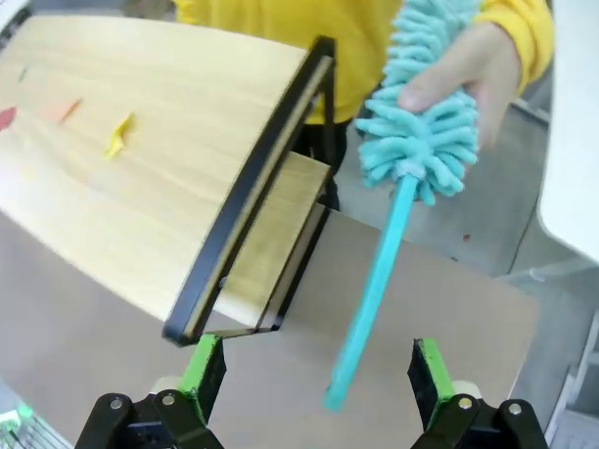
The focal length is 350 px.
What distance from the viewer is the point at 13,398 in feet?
1.992

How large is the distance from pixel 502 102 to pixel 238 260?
293 millimetres

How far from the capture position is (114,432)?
0.238ft

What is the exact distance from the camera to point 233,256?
199mm

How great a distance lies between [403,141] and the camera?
19.1cm

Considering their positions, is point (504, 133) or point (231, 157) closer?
point (231, 157)

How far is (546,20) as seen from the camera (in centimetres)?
21.3

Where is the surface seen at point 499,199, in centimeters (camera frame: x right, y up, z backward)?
(90.1, 12.1, -141.5)

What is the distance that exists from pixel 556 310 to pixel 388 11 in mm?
1485

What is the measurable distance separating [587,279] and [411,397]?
1469 mm

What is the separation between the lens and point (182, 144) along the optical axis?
0.699 feet

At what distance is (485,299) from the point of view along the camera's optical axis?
1.624ft

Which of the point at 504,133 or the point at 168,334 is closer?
the point at 168,334

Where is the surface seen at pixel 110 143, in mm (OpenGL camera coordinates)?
(-130, 57, -216)

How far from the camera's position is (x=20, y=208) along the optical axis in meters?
0.211

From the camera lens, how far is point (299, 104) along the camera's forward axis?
7.76 inches

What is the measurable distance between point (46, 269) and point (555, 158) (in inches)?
39.93

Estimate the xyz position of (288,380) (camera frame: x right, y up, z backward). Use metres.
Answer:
(-0.017, -0.229, -0.487)

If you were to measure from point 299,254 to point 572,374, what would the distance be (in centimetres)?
153.2

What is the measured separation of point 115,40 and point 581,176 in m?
0.781

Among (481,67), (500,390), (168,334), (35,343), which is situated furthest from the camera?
(35,343)

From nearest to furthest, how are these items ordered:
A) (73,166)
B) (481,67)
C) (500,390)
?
(481,67) → (73,166) → (500,390)

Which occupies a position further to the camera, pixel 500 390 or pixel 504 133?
pixel 504 133
